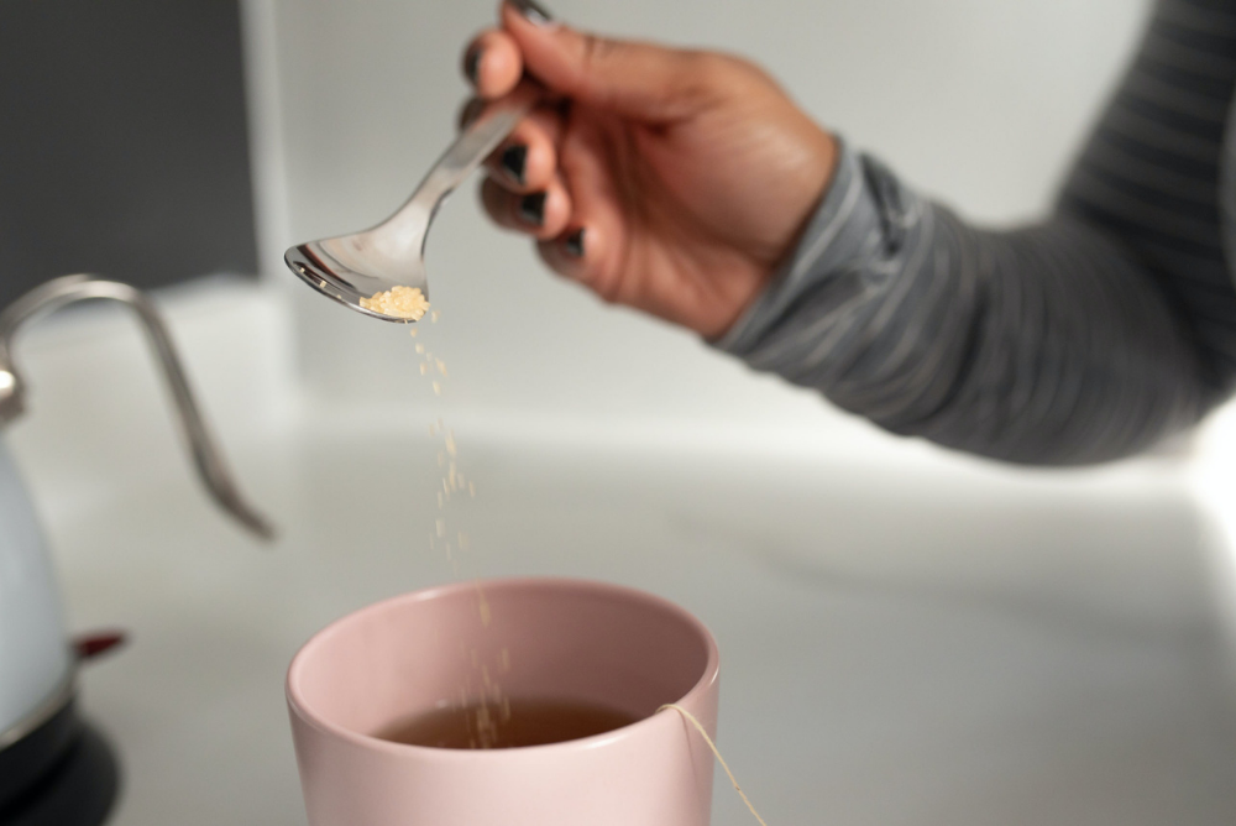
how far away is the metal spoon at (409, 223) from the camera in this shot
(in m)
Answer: around 0.425 metres
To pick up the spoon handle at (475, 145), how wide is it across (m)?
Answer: around 0.010 metres
